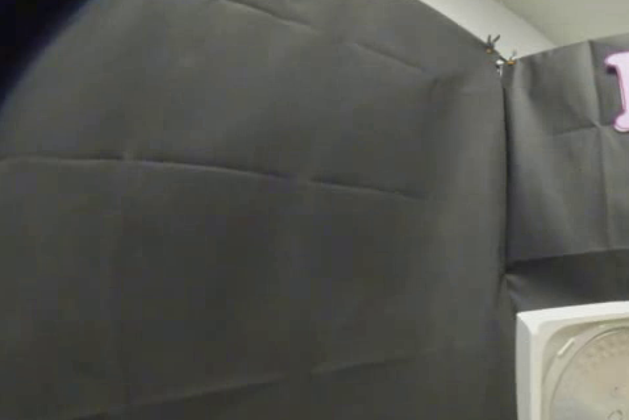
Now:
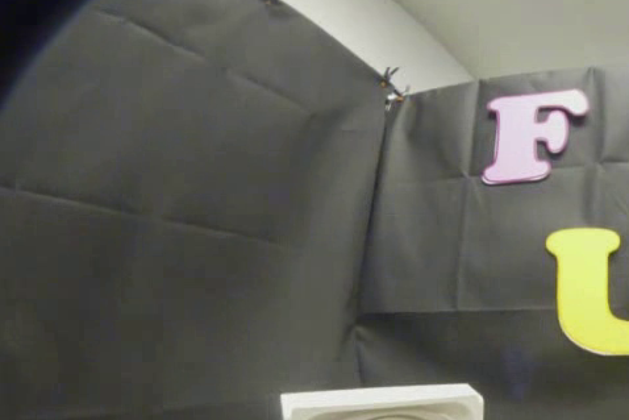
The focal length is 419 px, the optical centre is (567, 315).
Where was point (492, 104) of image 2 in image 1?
[609, 60]
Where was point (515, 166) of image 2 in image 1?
out of view
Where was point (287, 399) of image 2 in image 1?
[527, 316]
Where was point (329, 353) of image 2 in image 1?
[488, 301]
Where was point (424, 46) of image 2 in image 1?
[510, 21]
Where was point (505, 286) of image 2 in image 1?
out of view
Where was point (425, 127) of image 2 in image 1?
[544, 85]
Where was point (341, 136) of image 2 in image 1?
[464, 97]
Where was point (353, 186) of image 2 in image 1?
[484, 143]
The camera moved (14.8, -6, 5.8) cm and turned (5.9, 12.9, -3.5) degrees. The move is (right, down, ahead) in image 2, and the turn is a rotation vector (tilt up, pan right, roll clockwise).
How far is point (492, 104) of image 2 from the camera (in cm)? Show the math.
Same point in image 1: (609, 60)
Lens distortion: too large to triangulate
Estimated depth ≈ 107.9 cm
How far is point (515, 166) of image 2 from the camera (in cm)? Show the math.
Same point in image 1: out of view, so can't triangulate
Estimated depth ≈ 102.7 cm
